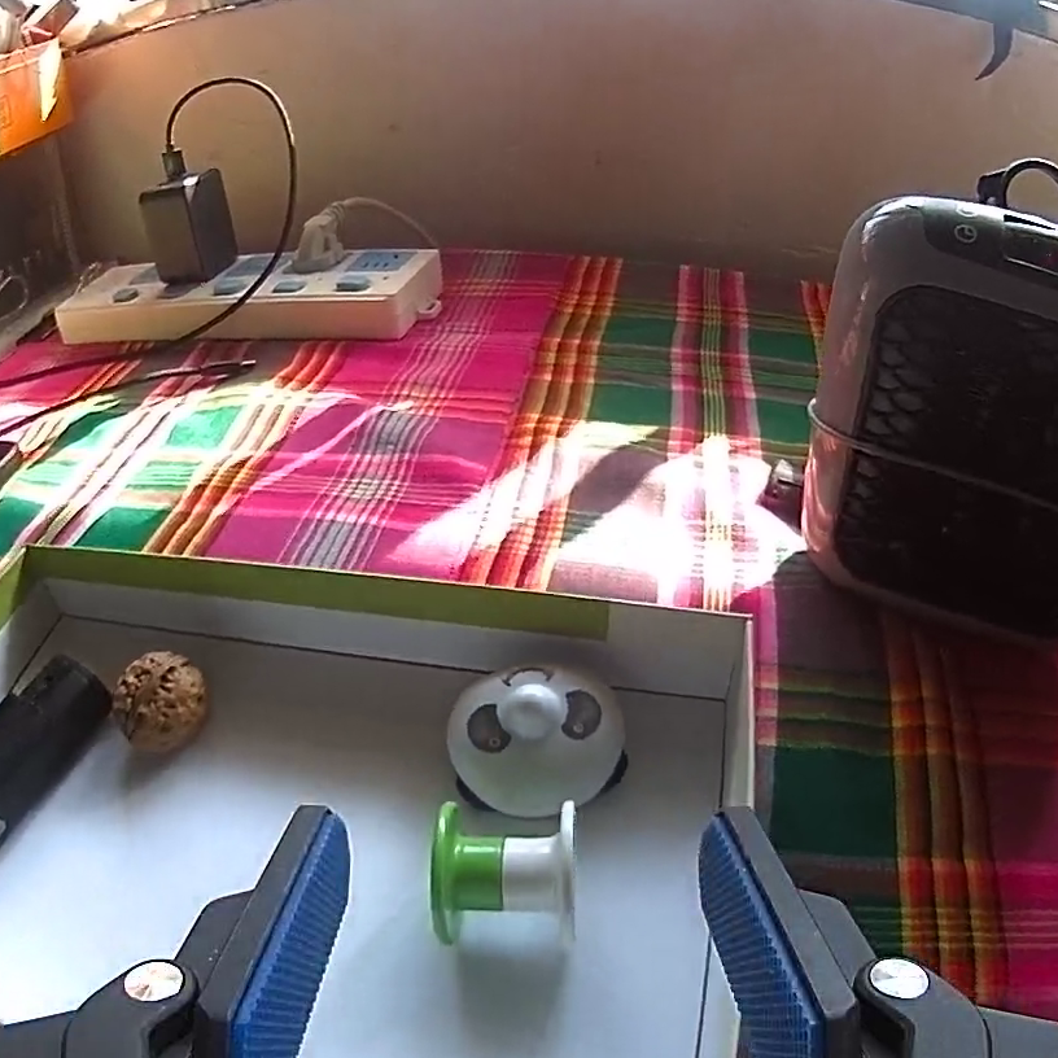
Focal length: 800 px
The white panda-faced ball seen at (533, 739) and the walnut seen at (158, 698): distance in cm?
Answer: 10.6 centimeters
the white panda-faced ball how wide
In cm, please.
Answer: 4.5 centimeters
